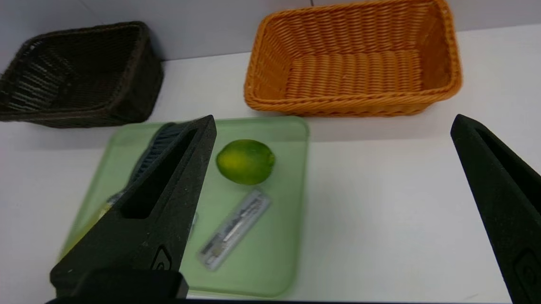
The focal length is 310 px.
Which side should I shove the orange basket @ (353, 59) from, left or right, so it slides out of the frame across the more distant side edge? Right
Would the orange basket @ (353, 59) sit on the right once the photo is rotated through 180 degrees? No
